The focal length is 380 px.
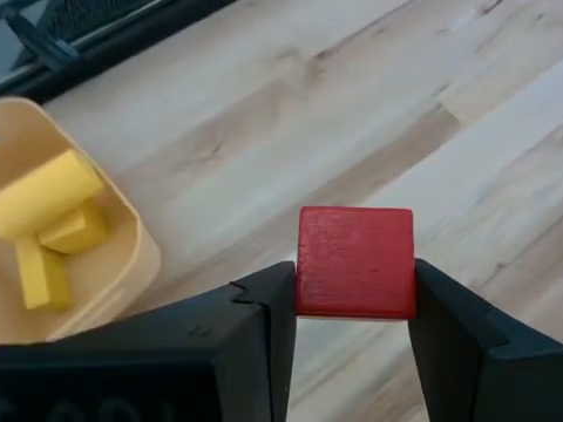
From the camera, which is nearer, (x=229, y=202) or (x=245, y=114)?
(x=229, y=202)

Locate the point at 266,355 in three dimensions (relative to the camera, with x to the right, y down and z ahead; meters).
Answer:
(-0.002, 0.026, 0.067)

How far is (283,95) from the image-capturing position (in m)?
0.318

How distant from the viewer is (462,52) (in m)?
0.323

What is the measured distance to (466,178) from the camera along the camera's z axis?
0.283m

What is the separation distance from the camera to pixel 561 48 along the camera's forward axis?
0.318 metres

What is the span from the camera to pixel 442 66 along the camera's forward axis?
31.9 centimetres

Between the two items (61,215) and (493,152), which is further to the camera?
(493,152)

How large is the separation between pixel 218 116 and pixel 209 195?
0.227 feet

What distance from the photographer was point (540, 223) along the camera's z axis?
0.267 metres

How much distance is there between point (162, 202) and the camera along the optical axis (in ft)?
0.960

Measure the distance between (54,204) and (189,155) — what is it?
0.325 ft

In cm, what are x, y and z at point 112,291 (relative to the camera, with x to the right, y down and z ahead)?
(-9.6, 4.6, 22.4)

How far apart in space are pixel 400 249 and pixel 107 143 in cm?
28.1

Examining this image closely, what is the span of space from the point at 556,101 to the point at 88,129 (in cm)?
38.7

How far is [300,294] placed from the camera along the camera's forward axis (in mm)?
96

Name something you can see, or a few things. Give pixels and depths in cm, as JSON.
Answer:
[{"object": "red cube", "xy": [355, 264], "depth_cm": 9.7}]

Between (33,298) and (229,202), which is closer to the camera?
(33,298)
